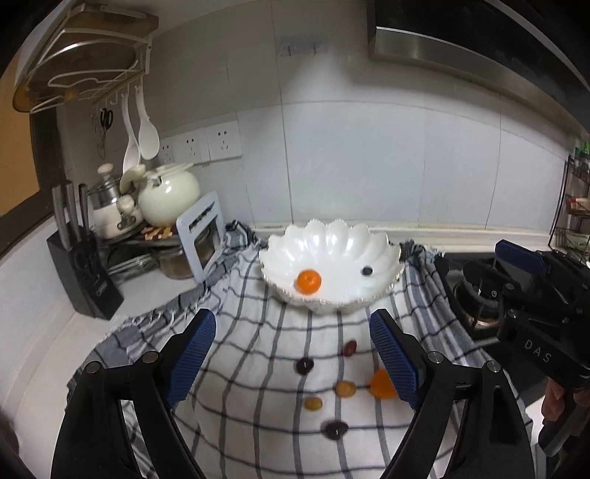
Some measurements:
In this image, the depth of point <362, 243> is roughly 51.7 cm.
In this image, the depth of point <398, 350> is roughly 7.7 cm.
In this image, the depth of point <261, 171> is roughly 52.4 cm.
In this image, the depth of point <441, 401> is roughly 4.7 cm.
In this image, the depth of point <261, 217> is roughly 59.3 cm.
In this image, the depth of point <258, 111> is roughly 44.4 cm.
